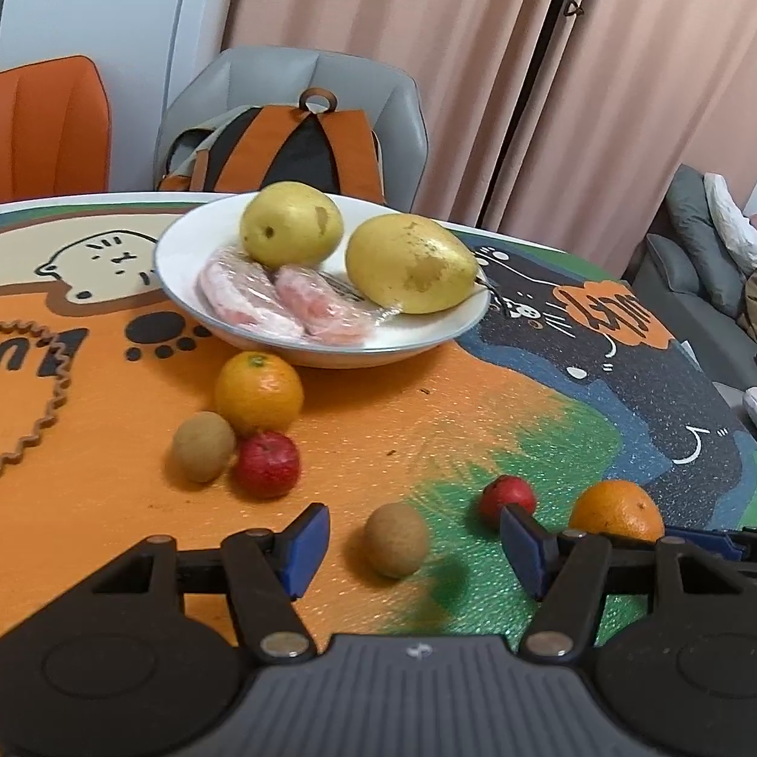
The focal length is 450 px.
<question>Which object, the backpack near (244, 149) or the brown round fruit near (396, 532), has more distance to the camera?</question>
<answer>The backpack</answer>
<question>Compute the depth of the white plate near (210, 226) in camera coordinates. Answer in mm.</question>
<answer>266mm</answer>
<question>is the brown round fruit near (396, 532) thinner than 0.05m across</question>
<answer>Yes</answer>
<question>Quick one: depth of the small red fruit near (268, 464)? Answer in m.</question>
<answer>0.168m</answer>
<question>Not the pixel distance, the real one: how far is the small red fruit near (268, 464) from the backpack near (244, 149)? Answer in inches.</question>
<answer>23.7in</answer>
